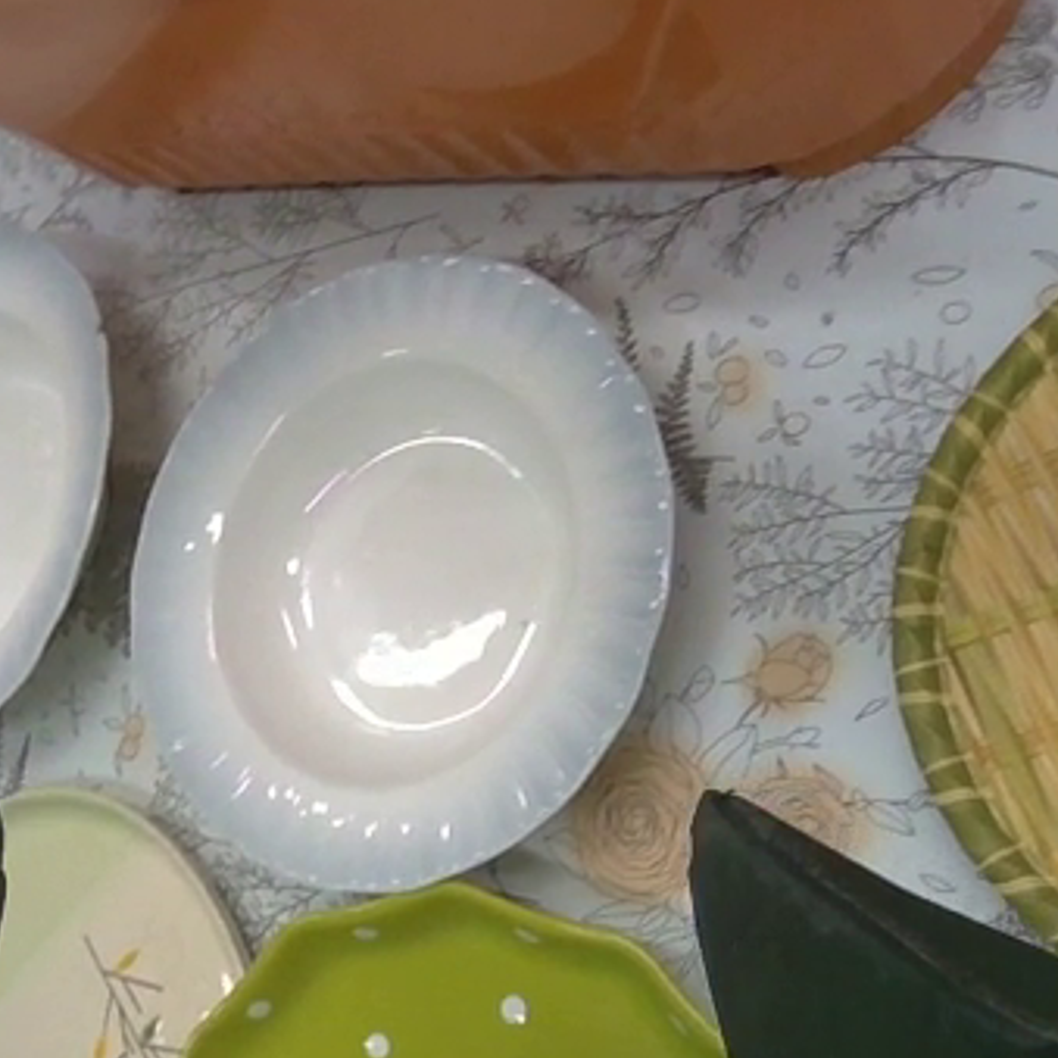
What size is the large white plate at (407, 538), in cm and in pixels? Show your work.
Physical span ~ 17.8 cm
Edge pixels: (301, 877), (504, 267)
Apparent span = sqrt((504 - 301)**2 + (877 - 267)**2) = 643 px
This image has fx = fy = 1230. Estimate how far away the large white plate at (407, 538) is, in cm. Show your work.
Depth = focal length * physical span / apparent span = 1230 * 17.8 / 643 = 34.0 cm
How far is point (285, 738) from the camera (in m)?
0.370
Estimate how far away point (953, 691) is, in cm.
26.9
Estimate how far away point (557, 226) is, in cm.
37.0
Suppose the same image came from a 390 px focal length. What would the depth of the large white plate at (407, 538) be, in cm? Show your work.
Depth = focal length * physical span / apparent span = 390 * 17.8 / 643 = 10.8 cm
